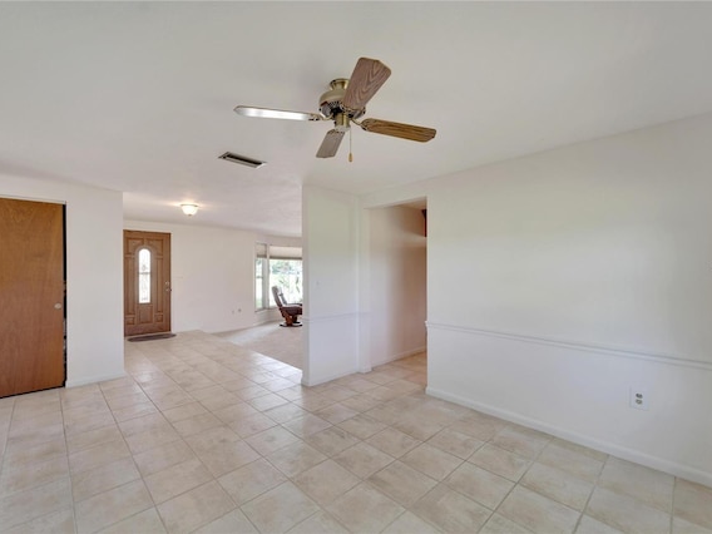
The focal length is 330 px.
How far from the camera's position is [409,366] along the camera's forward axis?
15.1ft

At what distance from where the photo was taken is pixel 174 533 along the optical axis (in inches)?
66.3

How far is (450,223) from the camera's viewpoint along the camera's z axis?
3.39 m

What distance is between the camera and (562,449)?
2.49 m

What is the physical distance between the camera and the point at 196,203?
4756 millimetres

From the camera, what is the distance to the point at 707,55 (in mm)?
1529

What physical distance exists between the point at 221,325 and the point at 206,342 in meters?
1.63

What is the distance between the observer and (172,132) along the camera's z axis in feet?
7.54

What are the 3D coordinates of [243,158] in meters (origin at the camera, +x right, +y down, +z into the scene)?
(-0.98, -0.95, 2.87)

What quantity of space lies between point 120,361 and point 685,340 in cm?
551

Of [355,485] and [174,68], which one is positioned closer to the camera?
[174,68]

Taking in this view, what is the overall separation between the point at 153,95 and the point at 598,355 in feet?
11.3

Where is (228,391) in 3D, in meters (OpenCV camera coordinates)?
(-1.41, 1.38, 3.62)

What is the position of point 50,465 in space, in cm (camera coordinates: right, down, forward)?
(-212, 138, 226)

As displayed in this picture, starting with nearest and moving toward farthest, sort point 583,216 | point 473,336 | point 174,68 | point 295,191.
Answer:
point 174,68 < point 583,216 < point 473,336 < point 295,191

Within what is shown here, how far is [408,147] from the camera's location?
104 inches

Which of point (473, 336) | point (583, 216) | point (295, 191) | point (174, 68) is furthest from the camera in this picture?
point (295, 191)

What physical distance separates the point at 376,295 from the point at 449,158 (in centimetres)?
224

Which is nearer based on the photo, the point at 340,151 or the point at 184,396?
the point at 340,151

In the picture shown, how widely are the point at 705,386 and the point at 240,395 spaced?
12.5ft

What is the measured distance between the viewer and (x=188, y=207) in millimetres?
4720

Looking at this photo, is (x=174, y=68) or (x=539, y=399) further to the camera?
(x=539, y=399)

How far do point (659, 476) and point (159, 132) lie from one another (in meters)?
4.11
